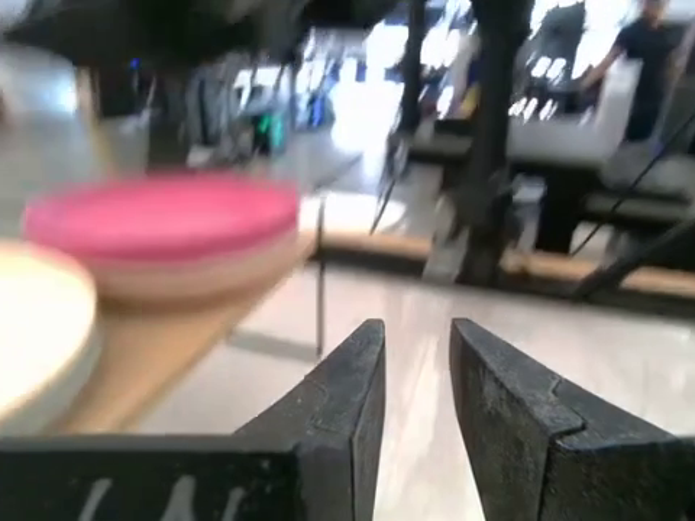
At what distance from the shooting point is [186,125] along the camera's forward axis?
385.6 centimetres

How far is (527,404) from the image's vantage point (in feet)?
0.208

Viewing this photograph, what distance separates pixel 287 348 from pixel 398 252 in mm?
296

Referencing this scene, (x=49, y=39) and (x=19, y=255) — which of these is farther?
(x=19, y=255)

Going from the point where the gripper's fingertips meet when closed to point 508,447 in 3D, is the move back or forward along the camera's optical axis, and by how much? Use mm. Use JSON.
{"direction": "back", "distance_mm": 39}

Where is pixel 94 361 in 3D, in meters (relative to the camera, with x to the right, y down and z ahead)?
(-0.136, 0.054, 0.259)

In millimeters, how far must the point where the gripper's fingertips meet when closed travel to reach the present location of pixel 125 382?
210

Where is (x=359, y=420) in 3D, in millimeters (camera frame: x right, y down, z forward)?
(2, 21, 63)

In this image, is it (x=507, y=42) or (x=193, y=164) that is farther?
(x=193, y=164)

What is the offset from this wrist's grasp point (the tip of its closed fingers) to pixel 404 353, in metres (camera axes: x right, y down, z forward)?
(0.050, 0.089, 0.435)

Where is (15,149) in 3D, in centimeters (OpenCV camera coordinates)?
(-307.9, -102.7, 452.5)

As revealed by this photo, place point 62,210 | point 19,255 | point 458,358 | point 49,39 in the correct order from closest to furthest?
point 458,358, point 49,39, point 19,255, point 62,210

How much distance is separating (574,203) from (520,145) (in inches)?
6.25

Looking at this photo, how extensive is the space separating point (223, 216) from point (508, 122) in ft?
1.258

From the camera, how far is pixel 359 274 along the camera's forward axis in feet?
2.395

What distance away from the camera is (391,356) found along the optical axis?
53.7 cm

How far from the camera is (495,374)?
74 millimetres

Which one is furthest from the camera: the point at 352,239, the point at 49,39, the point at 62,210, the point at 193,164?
the point at 193,164

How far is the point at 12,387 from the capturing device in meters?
0.206

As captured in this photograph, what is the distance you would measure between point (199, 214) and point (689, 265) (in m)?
0.797

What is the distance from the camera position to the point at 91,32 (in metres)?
0.232

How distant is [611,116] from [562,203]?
2.328 meters

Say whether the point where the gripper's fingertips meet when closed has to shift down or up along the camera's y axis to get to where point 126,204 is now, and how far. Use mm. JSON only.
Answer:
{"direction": "up", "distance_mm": 67}

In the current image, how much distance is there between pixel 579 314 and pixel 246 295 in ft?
1.609

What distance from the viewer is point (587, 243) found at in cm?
92.8

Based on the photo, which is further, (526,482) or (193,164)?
(193,164)

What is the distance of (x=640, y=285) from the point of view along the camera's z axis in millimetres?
679
